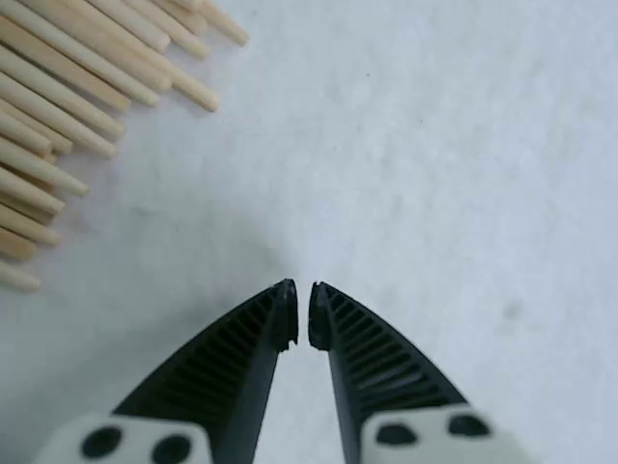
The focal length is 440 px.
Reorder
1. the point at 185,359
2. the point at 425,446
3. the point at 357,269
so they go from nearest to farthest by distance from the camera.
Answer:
the point at 425,446 → the point at 185,359 → the point at 357,269

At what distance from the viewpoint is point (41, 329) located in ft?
0.405

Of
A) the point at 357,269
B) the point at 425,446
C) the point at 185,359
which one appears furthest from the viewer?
the point at 357,269

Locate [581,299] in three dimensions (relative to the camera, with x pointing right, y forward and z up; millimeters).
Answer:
(119, 188, -32)

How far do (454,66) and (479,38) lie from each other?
0.057 ft

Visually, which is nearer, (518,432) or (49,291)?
(49,291)

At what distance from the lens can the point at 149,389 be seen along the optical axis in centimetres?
8.6

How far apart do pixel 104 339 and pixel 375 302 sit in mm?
88

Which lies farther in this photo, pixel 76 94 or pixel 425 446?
pixel 76 94

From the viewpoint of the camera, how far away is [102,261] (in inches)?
5.03

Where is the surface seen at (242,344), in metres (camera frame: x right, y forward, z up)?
(-0.014, 0.099, -0.027)

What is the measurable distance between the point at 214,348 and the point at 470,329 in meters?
0.111

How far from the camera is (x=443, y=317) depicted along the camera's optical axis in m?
0.165

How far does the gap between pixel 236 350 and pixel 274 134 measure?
0.074m

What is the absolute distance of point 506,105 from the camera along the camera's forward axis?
0.175m

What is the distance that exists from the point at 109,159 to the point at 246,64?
52 mm

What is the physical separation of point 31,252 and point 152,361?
0.046 meters

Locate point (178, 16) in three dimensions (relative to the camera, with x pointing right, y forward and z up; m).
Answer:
(-0.036, 0.126, 0.059)

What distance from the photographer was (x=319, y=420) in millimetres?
149

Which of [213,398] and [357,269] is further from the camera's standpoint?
[357,269]

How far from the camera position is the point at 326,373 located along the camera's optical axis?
14.9 centimetres

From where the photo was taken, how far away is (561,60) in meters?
0.186

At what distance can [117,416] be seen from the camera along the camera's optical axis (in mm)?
78
